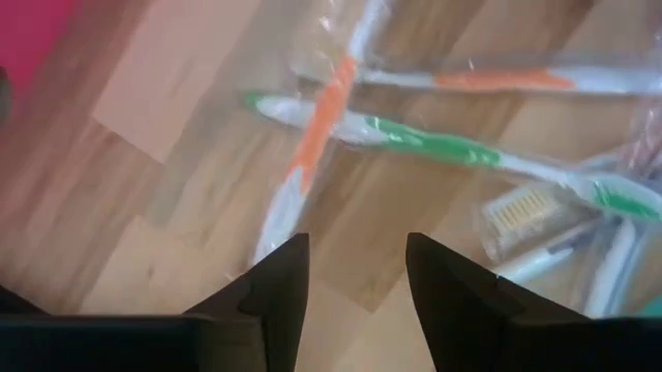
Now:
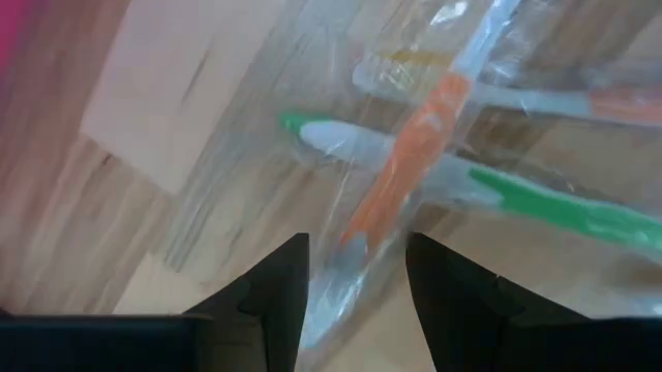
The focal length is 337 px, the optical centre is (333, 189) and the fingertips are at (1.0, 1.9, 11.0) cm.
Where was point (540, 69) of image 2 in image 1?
[405, 60]
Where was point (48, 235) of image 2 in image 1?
[50, 206]
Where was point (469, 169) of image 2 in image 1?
[366, 121]
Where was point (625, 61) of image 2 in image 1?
[454, 53]
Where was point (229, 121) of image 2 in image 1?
[206, 102]
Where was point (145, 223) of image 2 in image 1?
[136, 189]
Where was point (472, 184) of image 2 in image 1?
[369, 130]
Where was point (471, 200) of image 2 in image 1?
[370, 141]
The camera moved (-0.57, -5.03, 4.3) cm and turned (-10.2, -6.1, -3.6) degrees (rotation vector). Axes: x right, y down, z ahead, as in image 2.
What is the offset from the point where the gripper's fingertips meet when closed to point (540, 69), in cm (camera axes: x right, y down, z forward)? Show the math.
Match in image 1: (405, 60)
Lens distortion: small
With the camera's turn undone = (405, 60) rotated by (10.2, 6.1, 3.6) degrees = (463, -14)
Parallax in y = -14 - 69 = -83 px
Pixels from centre = -14 - 189 = -203 px
Depth = (focal length * move down - pixels from centre * move ahead) / parallax = (337 * (-5.03) - (-203) * 4.3) / (-83) = (-1695.11 - (-872.9)) / (-83) = -822.21 / (-83) = 9.9 cm
Right of the camera = (x - centre x) * depth / focal length = (540 - 333) * 9.9 / 337 = 6.1 cm
Down from the camera = (y - centre y) * depth / focal length = (69 - 189) * 9.9 / 337 = -3.5 cm
Offset = (right, down, depth) - fingertips = (6.1, -3.5, 9.9) - (1.0, 1.9, 11.0) = (5.1, -5.4, -1.1) cm
Between the fingers? no
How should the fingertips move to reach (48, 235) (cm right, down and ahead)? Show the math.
Match in image 1: (50, 206)
Lens distortion: small
With the camera's turn undone = (50, 206) rotated by (10.2, 6.1, 3.6) degrees = (105, 131)
Parallax in y = 131 - 235 = -104 px
Pixels from centre = 131 - 189 = -58 px
Depth = (focal length * move down - pixels from centre * move ahead) / parallax = (337 * (-5.03) - (-58) * 4.3) / (-104) = (-1695.11 - (-249.4)) / (-104) = -1445.71 / (-104) = 13.9 cm
Right of the camera: about -12.0 cm
Down from the camera: about 1.9 cm
Offset = (right, down, depth) - fingertips = (-12.0, 1.9, 13.9) - (1.0, 1.9, 11.0) = (-13.0, 0.0, 2.9) cm
Between the fingers? no
